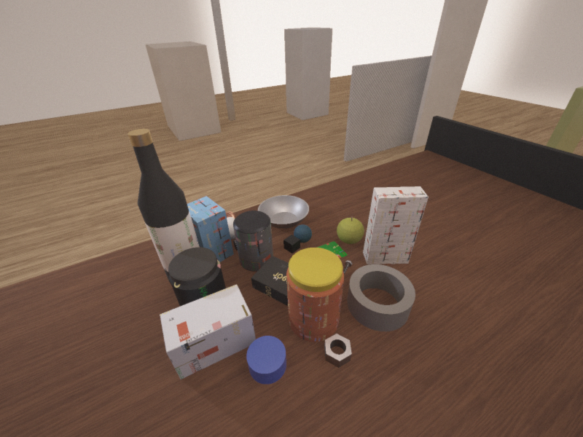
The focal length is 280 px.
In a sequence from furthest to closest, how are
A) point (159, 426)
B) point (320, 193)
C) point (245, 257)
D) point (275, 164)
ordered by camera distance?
1. point (275, 164)
2. point (320, 193)
3. point (245, 257)
4. point (159, 426)

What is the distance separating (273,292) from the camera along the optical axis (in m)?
0.528

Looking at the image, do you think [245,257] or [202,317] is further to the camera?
[245,257]

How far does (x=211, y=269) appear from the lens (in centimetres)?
46.8

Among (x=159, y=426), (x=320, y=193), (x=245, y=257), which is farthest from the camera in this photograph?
(x=320, y=193)

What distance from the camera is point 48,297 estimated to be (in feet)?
1.823

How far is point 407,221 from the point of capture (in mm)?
539

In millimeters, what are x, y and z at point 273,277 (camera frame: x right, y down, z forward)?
(-34, 114, 544)

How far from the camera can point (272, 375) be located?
1.327 feet

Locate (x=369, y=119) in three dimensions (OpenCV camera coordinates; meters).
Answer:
(0.638, -0.810, 2.317)

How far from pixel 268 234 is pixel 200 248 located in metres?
0.131

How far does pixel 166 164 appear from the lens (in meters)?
2.473

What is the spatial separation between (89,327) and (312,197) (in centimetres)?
59.0

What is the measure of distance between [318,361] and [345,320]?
0.089 m

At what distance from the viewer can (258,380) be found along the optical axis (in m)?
0.414

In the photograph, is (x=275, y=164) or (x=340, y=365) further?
(x=275, y=164)

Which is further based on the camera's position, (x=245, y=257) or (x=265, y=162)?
(x=265, y=162)

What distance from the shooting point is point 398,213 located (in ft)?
1.736

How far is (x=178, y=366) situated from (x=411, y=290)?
38.5cm

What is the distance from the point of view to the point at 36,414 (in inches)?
15.40

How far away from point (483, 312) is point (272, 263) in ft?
1.294

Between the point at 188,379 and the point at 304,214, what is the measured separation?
43.1cm

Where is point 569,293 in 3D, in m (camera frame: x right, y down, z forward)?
(0.522, 0.140, 0.534)
